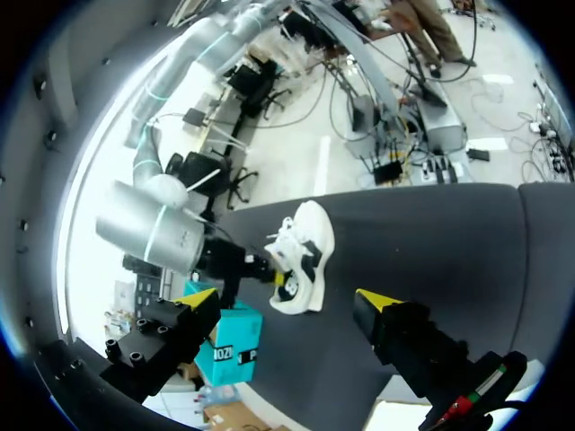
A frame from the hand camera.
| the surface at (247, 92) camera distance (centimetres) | 265.3 |
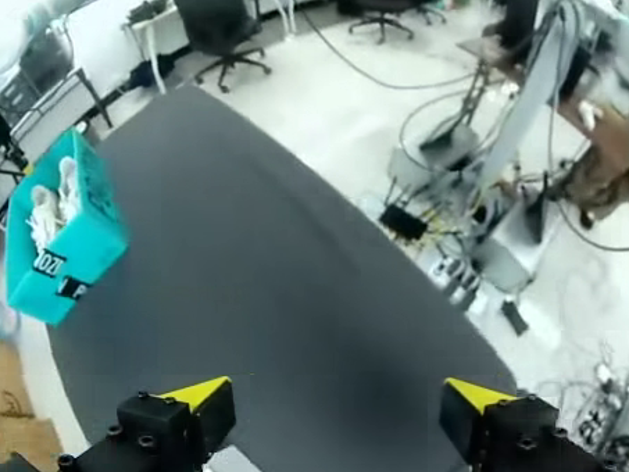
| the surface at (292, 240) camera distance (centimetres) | 50.0 |
